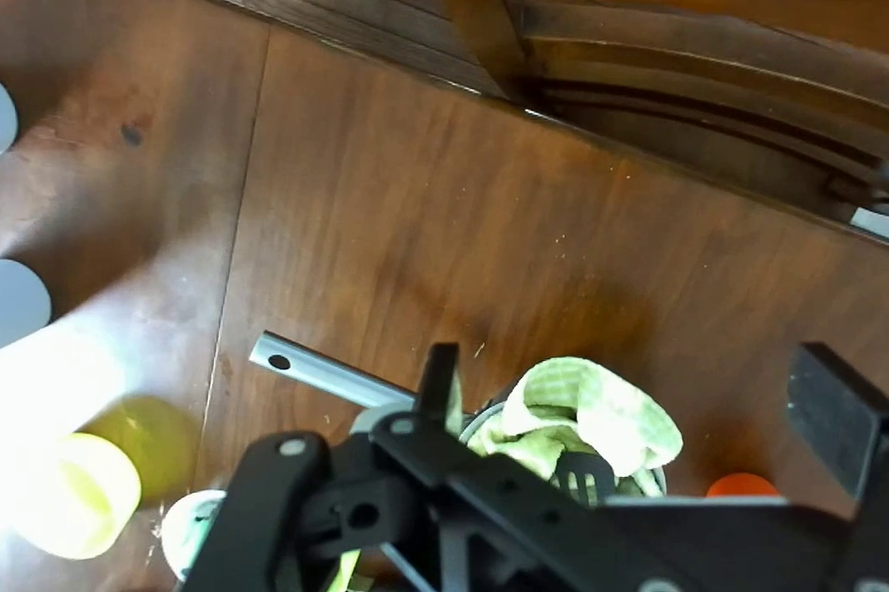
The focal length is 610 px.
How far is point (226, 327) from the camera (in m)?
0.53
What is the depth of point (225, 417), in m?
0.56
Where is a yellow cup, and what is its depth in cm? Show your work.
Location: (80, 485)
Opposite edges: (39, 547), (108, 441)
Span in pixels = √((108 - 39)² + (547 - 441)²) = 126 px
Physical span ≈ 11.8 cm
Depth = focal length × physical span / span in pixels = 610 × 11.8 / 126 = 57.1 cm
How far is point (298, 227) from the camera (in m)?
0.49
